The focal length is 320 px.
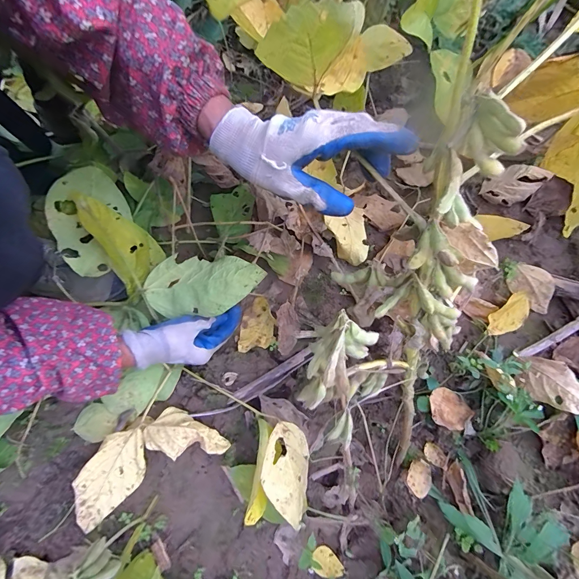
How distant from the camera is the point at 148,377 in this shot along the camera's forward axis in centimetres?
43.2

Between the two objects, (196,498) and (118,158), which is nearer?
(196,498)

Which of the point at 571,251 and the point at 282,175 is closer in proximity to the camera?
the point at 282,175

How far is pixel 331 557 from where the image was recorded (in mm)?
401

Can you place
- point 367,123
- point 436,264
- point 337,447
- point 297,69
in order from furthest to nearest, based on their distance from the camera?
point 337,447, point 297,69, point 436,264, point 367,123

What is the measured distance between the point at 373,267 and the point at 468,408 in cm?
27.6

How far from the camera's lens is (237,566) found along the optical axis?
1.284 ft

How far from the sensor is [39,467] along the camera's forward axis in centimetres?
41.9

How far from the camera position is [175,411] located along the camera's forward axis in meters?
0.415

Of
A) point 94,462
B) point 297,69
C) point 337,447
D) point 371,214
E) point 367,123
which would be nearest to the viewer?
point 367,123

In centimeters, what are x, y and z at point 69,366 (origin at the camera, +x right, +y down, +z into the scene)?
(-23.1, 8.1, 33.5)

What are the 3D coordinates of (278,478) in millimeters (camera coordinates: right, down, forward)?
(-13, 212, 363)

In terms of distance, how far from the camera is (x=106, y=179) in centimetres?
44.9

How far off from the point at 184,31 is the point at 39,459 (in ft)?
1.723

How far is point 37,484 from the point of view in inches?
16.34

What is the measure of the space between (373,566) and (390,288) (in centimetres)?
35.4

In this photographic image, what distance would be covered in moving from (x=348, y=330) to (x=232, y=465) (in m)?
0.273

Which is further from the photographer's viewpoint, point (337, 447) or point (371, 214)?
point (371, 214)

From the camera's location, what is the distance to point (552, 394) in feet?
1.336

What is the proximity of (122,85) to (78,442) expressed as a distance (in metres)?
0.432

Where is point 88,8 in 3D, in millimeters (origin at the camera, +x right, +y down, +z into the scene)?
(-152, -212, 238)

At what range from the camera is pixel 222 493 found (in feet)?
1.375

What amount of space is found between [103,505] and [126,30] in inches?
19.37
